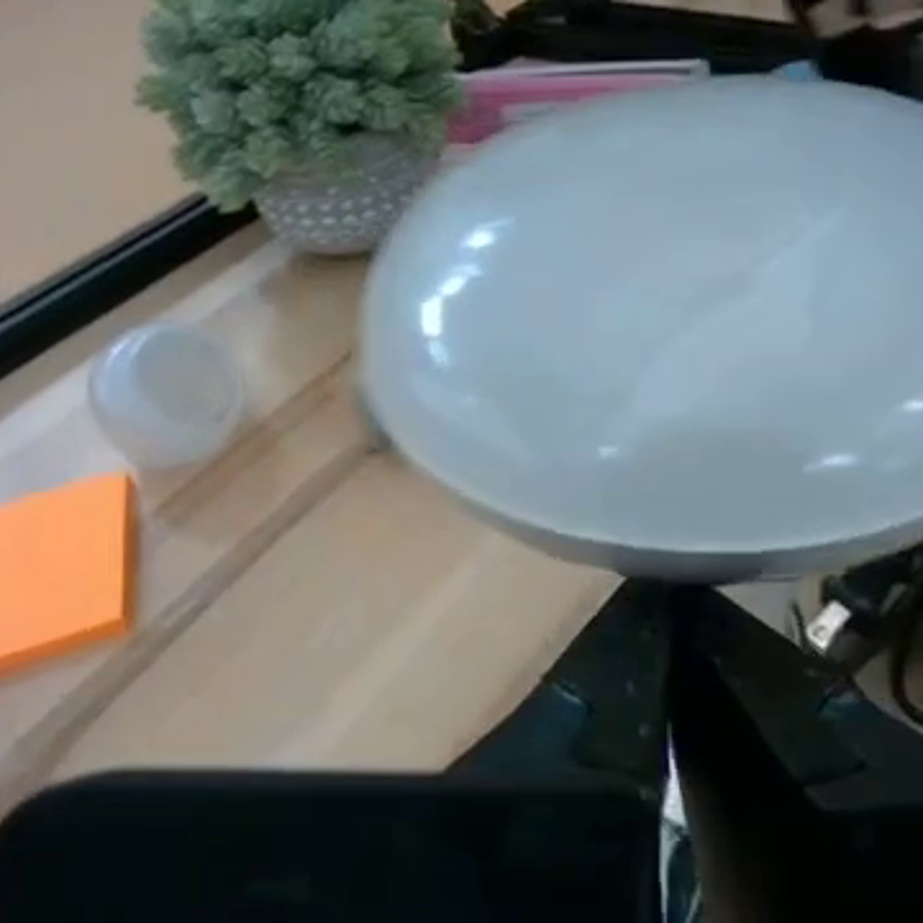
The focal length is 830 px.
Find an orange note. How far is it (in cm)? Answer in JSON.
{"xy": [19, 593], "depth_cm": 28.8}
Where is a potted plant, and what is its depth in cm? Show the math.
Location: (303, 88)
Edges: (173, 126), (444, 126)
Apparent span = 444 − 173 = 271 px
True span ≈ 12.2 cm
Distance = focal length × true span ÷ apparent span = 830 × 12.2 ÷ 271 = 37.4 cm
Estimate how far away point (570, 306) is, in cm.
11.2
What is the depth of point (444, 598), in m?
0.279
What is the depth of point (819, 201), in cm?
11.3
